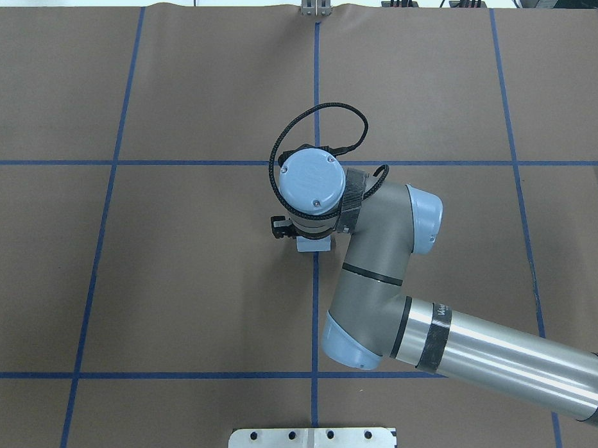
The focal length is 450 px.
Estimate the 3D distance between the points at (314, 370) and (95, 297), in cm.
40.9
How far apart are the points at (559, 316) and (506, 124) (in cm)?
39.7
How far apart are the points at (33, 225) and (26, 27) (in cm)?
49.4
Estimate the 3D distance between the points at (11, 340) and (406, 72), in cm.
91.0
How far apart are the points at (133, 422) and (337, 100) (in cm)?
70.9
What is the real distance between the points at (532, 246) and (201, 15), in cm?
86.9
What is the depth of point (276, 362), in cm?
76.5
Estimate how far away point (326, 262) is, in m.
0.826
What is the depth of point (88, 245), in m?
0.830
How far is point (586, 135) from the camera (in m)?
0.931
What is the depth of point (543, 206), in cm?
86.6
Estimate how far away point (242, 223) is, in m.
0.853
